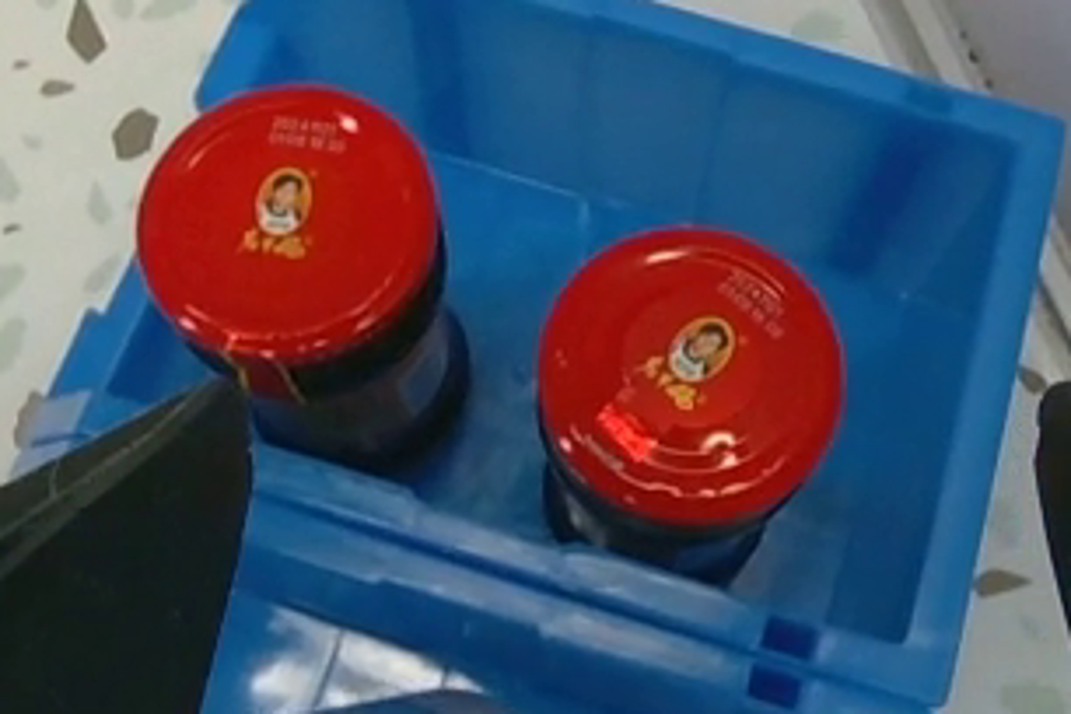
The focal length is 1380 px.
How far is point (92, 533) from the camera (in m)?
0.111
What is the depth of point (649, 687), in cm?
31.4
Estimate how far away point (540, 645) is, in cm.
31.1
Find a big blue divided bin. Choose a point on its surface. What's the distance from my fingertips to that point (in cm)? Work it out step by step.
Where the fingertips would meet: at (637, 418), depth ≈ 14.9 cm
Big blue divided bin: at (579, 117), depth ≈ 40.7 cm
Forward = object depth − fingertip depth = 40.7 − 14.9 = 25.8 cm
Right of the fingertips ≈ -2.0 cm
Down from the fingertips ≈ -5.8 cm
Straight-line distance = √(forward² + right² + down²) = √(25.8² + (-2.0)² + (-5.8)²) = 26.5 cm
